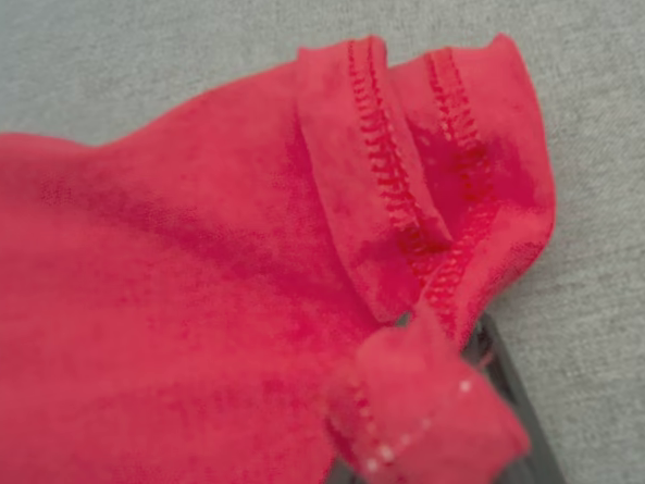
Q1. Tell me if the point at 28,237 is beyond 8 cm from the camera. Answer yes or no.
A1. yes

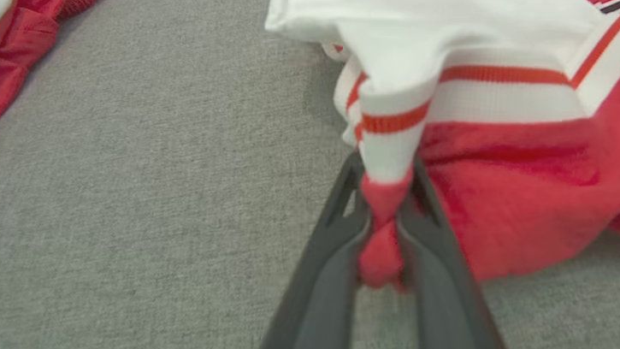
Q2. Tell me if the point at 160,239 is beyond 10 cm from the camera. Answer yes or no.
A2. yes

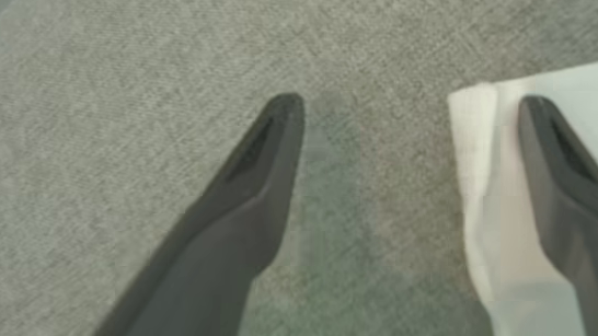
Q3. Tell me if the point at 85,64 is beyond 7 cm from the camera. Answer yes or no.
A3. yes

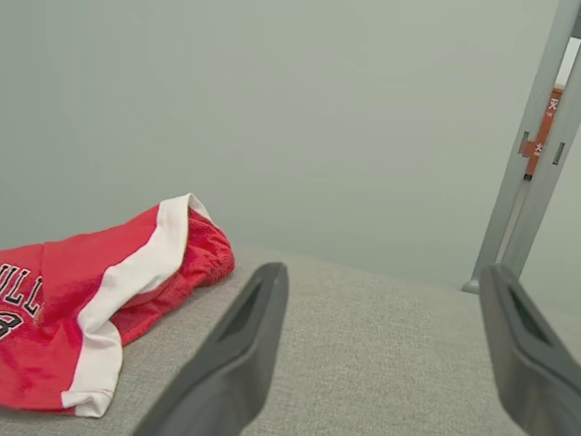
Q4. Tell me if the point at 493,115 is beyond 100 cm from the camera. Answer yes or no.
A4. no

